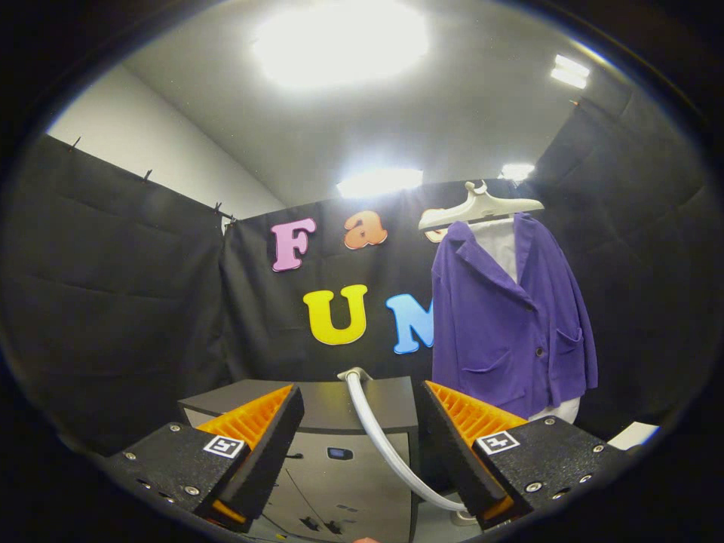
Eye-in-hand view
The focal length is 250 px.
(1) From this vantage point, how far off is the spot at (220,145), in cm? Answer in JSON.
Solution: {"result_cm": 169.1}
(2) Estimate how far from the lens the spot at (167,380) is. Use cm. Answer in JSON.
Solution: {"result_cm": 69.7}
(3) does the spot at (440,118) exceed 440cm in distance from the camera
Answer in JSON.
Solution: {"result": false}
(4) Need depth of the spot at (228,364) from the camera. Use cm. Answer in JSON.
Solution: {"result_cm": 102.9}
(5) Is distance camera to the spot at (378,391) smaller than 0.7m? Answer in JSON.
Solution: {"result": true}
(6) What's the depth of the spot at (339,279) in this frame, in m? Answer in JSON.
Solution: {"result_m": 1.200}
